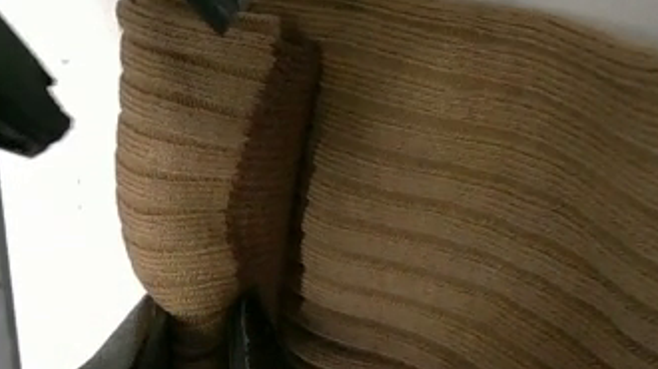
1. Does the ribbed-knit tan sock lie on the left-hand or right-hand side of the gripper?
right
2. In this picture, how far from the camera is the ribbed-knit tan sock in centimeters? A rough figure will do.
11
